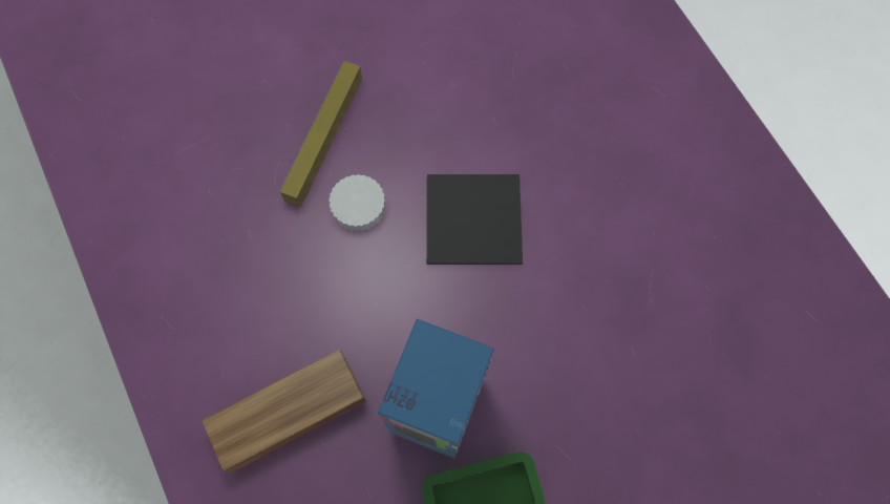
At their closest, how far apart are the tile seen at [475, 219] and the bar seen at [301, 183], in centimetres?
8.0 centimetres
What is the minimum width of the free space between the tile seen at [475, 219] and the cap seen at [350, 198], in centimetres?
3.1 centimetres
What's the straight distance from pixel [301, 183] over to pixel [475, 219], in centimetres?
13.3 centimetres
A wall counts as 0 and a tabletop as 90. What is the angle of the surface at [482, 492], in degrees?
90 degrees
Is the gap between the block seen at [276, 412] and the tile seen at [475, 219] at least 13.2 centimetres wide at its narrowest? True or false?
false
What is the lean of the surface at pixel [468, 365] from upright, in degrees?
90 degrees
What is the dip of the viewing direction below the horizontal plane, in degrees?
71 degrees
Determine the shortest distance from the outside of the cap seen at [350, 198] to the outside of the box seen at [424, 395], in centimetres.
10.5 centimetres
